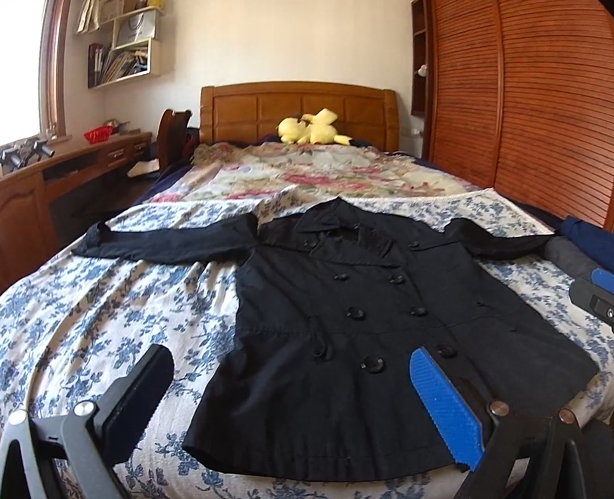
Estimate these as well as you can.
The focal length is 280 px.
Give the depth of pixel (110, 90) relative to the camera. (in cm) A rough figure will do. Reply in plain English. The distance from the camera to pixel (110, 90) is 162 centimetres.
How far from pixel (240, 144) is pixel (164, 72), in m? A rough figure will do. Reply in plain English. Pixel (164, 72) and pixel (240, 144) sit about 0.95 metres from each other.
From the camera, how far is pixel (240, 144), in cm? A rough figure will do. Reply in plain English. The depth of pixel (240, 144) is 176 centimetres.
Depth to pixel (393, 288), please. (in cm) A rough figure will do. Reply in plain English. Pixel (393, 288) lies at roughly 44 centimetres from the camera.
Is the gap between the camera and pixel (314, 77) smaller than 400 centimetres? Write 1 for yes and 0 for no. 1
